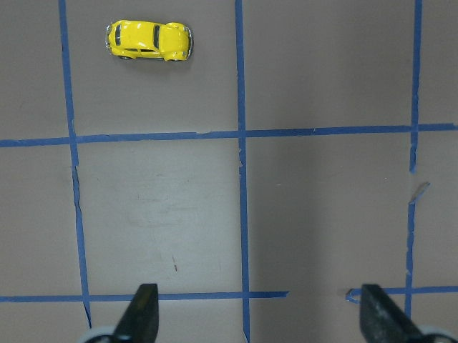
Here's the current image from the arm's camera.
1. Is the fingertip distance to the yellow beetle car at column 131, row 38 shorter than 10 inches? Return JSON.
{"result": false}
